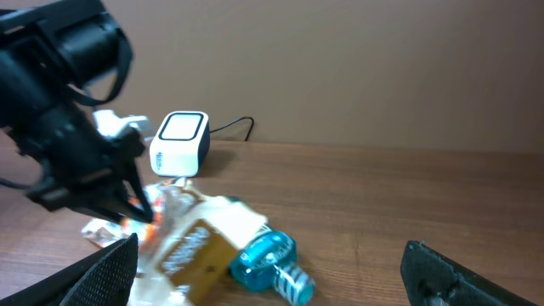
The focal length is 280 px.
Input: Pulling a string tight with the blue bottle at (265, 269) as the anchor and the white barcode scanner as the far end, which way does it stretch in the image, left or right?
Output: Left.
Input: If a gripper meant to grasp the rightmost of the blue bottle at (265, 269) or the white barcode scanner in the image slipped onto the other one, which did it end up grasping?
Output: The white barcode scanner.
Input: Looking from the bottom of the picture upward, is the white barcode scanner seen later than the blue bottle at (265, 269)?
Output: Yes.
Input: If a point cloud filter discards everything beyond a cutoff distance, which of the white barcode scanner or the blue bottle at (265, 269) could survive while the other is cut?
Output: The blue bottle.
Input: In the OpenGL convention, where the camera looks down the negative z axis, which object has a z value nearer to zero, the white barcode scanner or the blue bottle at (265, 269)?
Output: The blue bottle.
